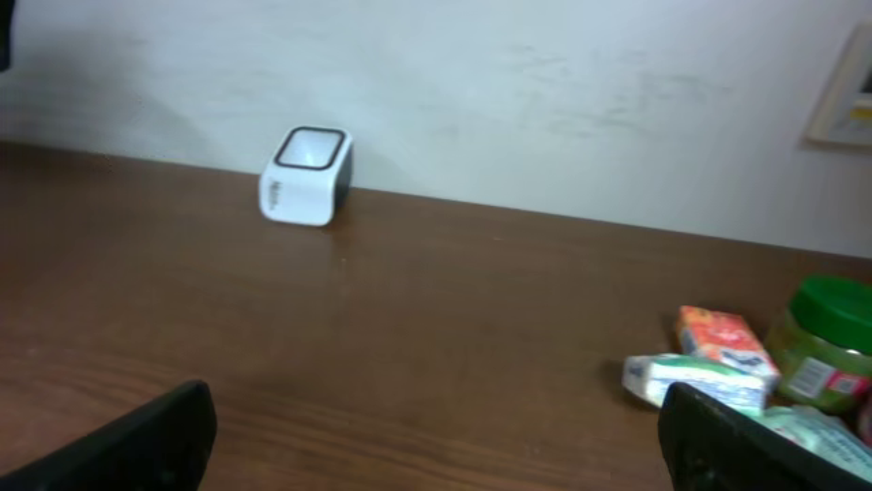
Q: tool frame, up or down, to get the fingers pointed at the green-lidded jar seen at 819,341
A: The gripper should go down.
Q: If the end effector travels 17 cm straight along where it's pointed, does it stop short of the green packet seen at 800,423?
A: no
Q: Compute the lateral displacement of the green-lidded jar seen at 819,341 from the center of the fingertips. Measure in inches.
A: Best guess: 10.7 in to the right.
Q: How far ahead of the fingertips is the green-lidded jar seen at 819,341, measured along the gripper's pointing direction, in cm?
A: About 18.3 cm along the axis.
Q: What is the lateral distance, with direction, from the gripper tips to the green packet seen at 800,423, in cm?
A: 23.0 cm to the right or so.
